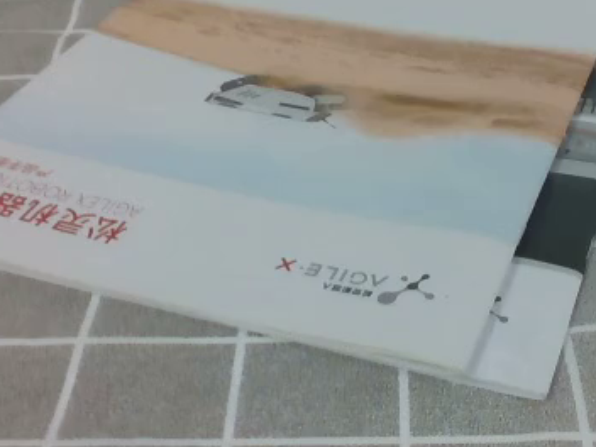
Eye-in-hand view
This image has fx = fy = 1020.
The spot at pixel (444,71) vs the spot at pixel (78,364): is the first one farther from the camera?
Yes.
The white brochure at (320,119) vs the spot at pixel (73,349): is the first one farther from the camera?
Yes.
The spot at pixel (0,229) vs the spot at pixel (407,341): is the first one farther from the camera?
Yes.
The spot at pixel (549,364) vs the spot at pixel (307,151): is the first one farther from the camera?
No.
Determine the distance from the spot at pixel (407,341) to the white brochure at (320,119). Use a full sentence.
The distance of the spot at pixel (407,341) from the white brochure at (320,119) is about 128 mm.
